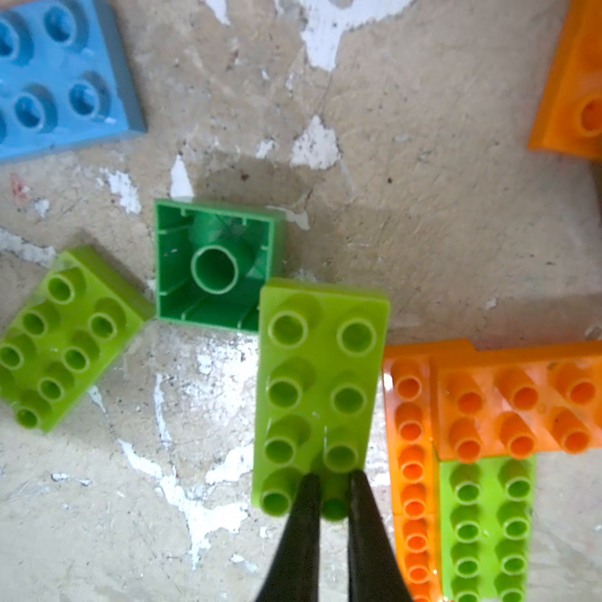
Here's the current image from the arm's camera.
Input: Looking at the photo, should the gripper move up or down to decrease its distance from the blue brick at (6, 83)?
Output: up
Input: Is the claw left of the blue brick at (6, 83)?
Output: No.
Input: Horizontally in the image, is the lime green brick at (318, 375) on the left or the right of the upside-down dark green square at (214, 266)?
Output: right
